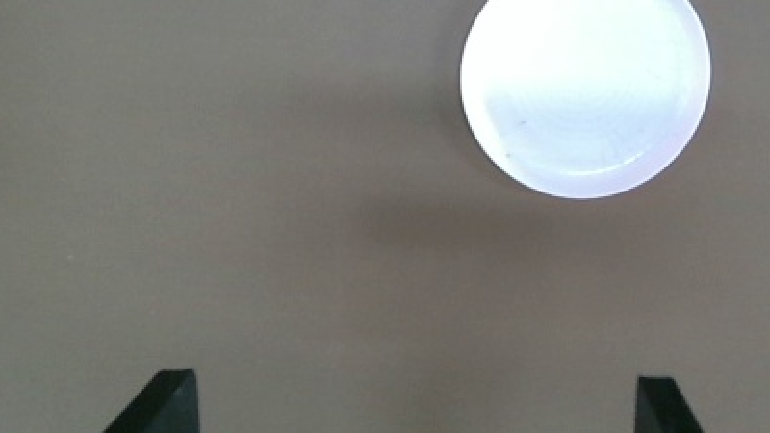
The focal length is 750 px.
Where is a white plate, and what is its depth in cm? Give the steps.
Location: (586, 72)
Endpoints: (461, 75), (709, 75)
Apparent span = 709 - 461 = 248 px
Actual span: about 18.5 cm
Distance = focal length * actual span / apparent span = 750 * 18.5 / 248 = 55.9 cm
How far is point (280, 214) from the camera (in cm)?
58.9
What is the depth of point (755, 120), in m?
0.578
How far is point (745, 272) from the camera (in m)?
0.605
